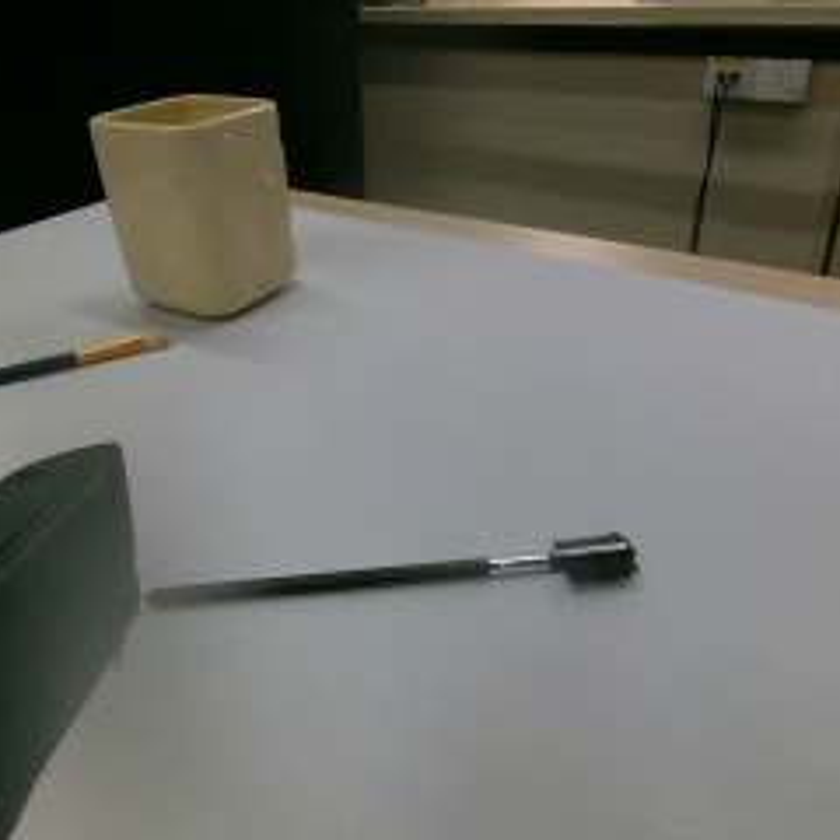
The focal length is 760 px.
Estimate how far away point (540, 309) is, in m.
0.43
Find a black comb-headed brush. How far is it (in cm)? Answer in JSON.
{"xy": [596, 558], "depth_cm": 25.1}
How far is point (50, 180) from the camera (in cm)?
93.7
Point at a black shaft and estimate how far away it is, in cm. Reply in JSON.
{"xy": [61, 362], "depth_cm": 39.8}
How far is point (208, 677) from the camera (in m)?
0.23
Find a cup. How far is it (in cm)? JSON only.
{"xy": [190, 152], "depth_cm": 38.8}
